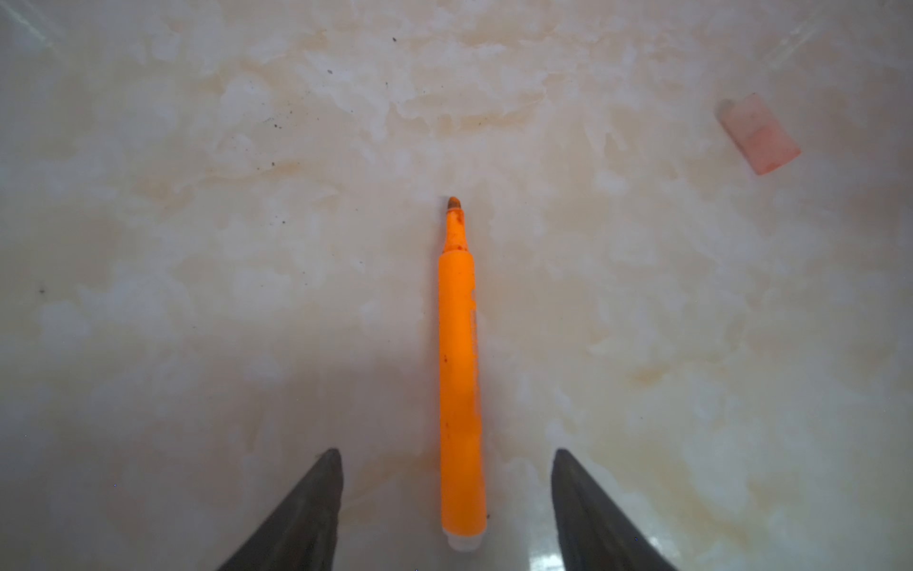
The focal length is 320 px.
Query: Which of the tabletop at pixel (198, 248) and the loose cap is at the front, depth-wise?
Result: The tabletop
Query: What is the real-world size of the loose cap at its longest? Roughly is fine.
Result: Roughly 4 cm
